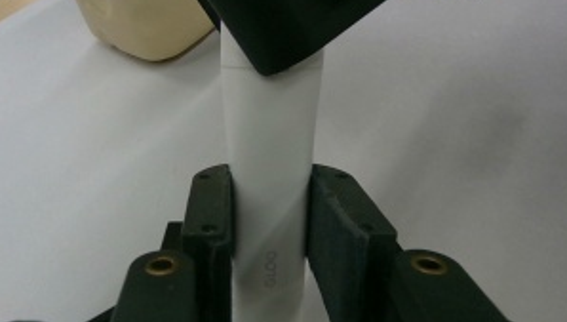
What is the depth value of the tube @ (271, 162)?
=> Roughly 3.4 in.
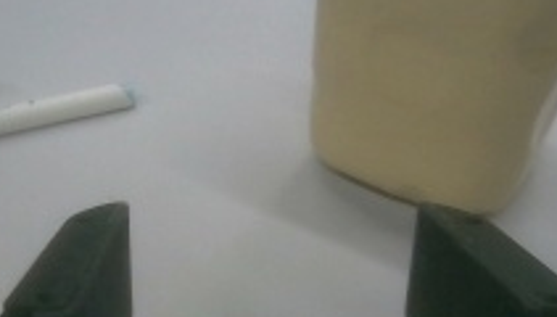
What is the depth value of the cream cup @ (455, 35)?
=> Roughly 7.1 in.
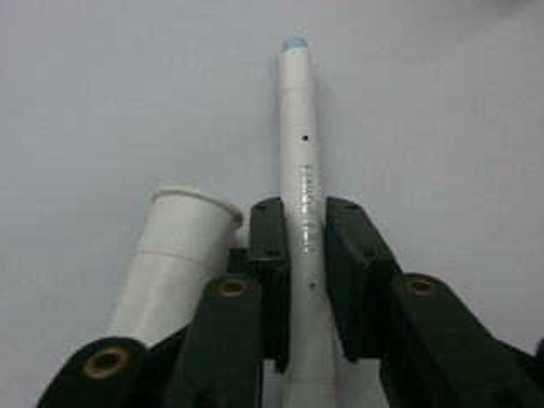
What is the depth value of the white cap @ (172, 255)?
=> Roughly 3.6 in.
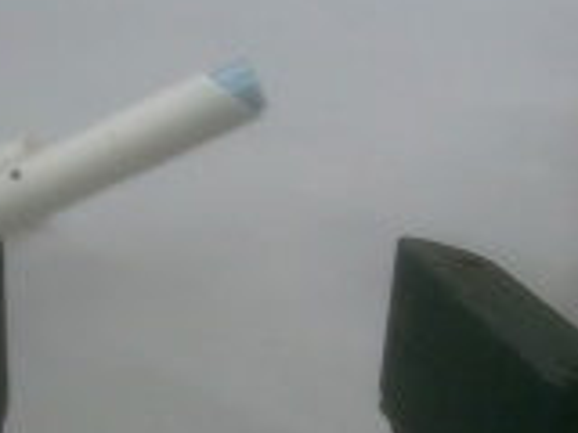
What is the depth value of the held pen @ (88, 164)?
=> Roughly 5.8 in.
